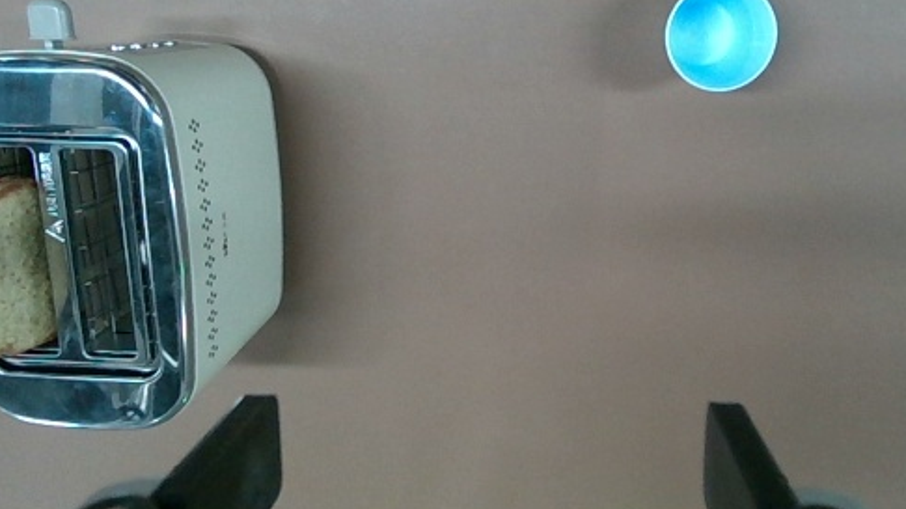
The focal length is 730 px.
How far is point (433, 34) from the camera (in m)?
0.592
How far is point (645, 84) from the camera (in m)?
0.594
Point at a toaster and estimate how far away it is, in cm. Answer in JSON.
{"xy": [146, 140], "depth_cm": 43.7}
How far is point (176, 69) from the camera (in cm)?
47.6
